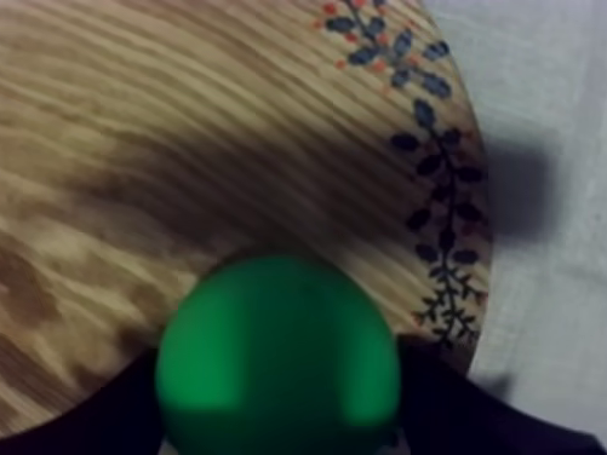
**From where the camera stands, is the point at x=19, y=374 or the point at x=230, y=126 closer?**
The point at x=230, y=126

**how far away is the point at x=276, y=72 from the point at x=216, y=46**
About 0.022 m

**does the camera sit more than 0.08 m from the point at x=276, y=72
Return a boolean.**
True

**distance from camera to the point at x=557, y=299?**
About 0.162 m

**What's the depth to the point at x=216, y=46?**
About 0.143 m

